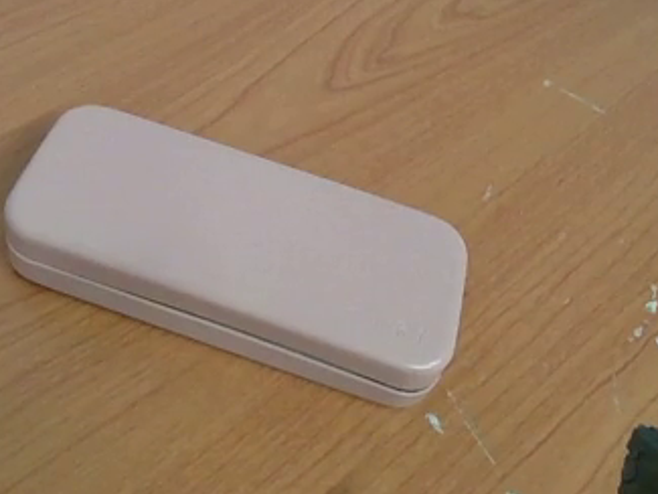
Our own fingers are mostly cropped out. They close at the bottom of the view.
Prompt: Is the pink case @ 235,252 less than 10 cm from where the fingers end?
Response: no

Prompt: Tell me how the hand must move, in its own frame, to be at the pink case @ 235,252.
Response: left by 0.1 cm, then down by 6.3 cm, then forward by 17.1 cm

